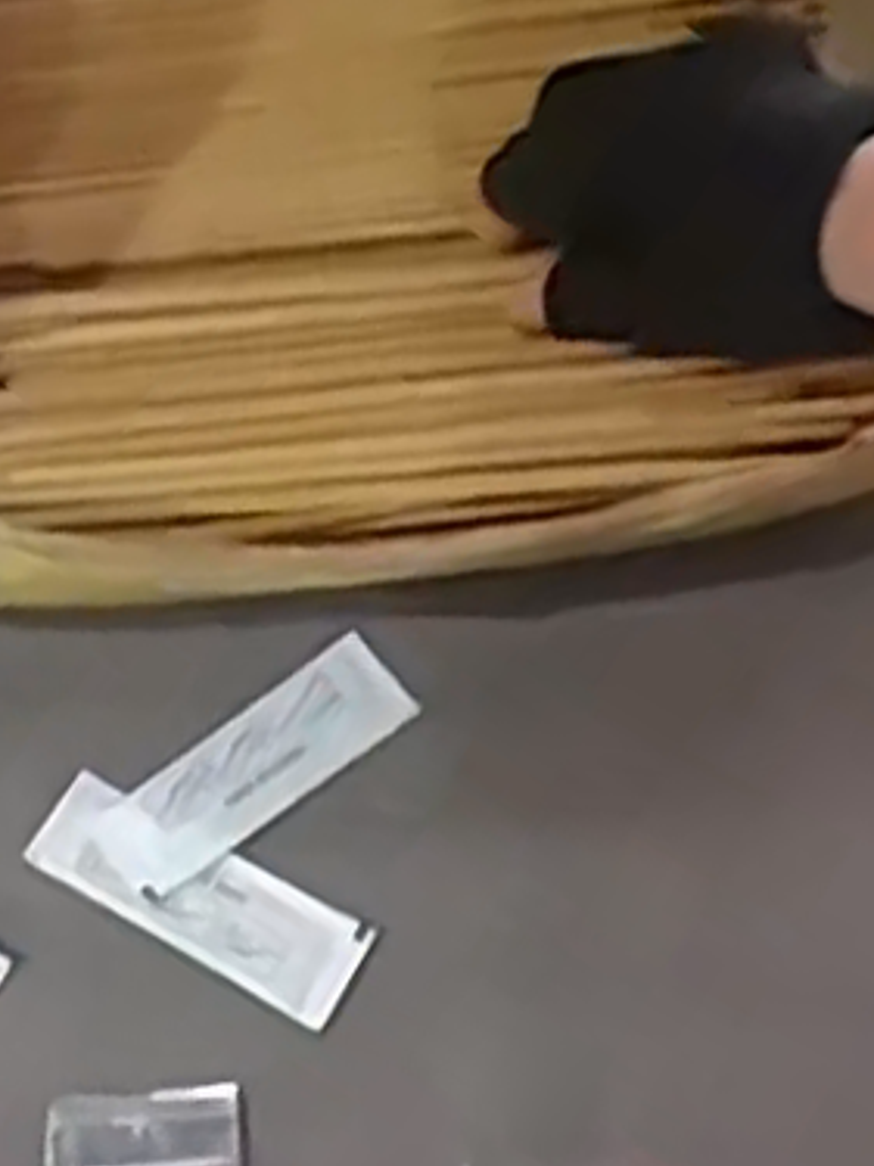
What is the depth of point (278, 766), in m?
0.51
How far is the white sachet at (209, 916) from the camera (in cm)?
49.9
